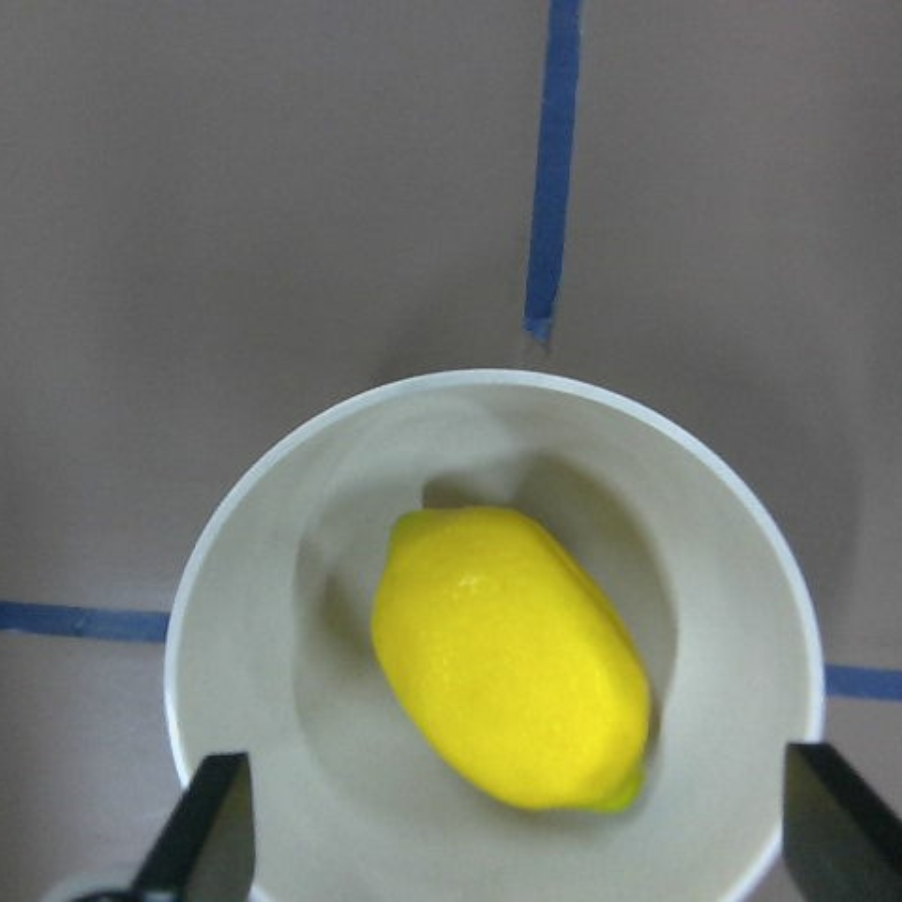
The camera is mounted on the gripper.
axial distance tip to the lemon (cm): 5
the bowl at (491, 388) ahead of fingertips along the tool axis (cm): 4
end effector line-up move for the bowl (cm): left 0; up 7
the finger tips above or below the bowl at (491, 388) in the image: below
